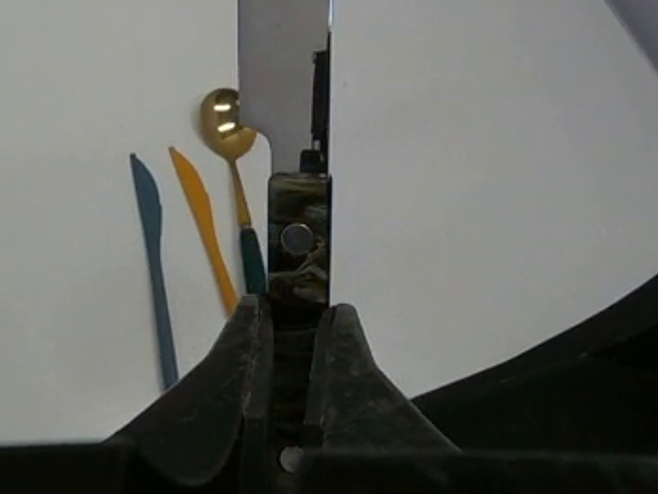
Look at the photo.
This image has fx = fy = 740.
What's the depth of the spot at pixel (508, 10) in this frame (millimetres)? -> Depth: 703 mm.
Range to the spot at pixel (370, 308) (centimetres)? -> The spot at pixel (370, 308) sits about 48.2 cm away.
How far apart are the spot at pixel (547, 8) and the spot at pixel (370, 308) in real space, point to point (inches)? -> Roughly 16.7 in.
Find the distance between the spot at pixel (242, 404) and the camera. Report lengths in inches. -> I'd say 3.6 in.
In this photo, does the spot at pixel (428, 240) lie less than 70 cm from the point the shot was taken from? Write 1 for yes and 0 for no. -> 1
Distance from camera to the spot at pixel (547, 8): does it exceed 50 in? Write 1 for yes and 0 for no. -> 0
